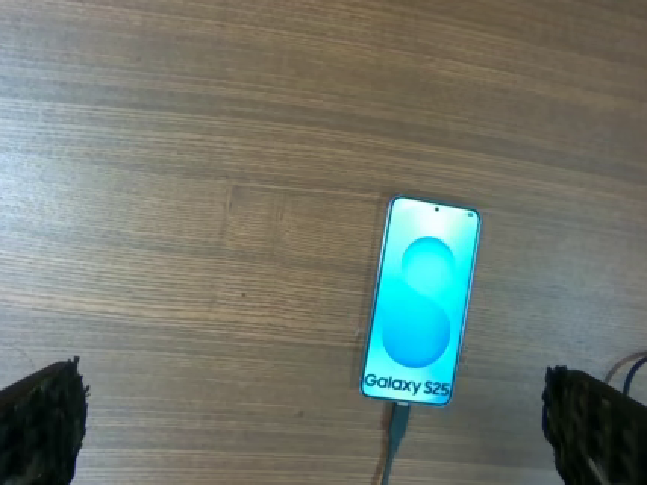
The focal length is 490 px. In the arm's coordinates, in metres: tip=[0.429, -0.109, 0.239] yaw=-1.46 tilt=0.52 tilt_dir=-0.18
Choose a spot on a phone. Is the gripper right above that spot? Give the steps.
Phone: at (432, 234)
Going straight down, the gripper lands at: (263, 280)
Gap right in the image: about 0.120 m
Gap up in the image: about 0.033 m
Image right, in the arm's axes = (cos(yaw), sin(yaw)) = (cos(-1.46), sin(-1.46)) = (0.111, -0.994)
Image up, in the arm's axes = (-sin(yaw), cos(yaw)) = (0.994, 0.111)
Move = gap right * image right + gap up * image up = 0.120 * (0.111, -0.994) + 0.033 * (0.994, 0.111) = (0.046, -0.116) m
New position = tip + move = (0.429, -0.109) + (0.046, -0.116) = (0.475, -0.225) m
Distance to move = sqrt(0.046^2 + (-0.116)^2) = 0.125 m
Lined up (within 0.02 m)? 0.125 >= 0.02, so no
